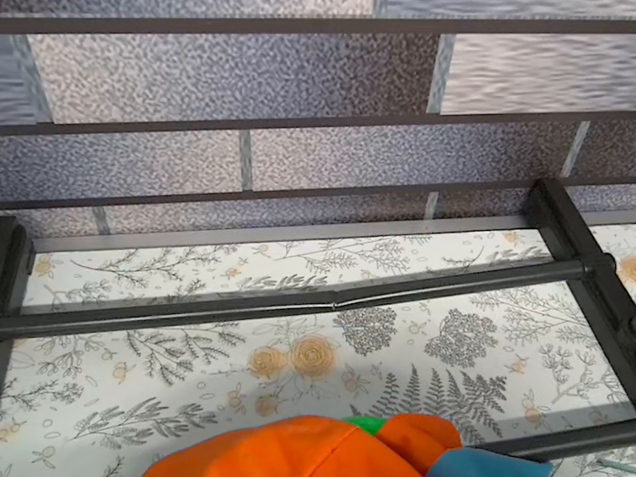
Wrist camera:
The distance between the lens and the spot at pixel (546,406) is 0.481 metres.
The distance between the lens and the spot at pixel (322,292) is 0.526 metres.
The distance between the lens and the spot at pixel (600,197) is 0.660 metres.
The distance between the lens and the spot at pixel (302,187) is 0.600 metres.
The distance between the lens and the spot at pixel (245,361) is 0.496 metres.
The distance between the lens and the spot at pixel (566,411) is 0.478 metres.
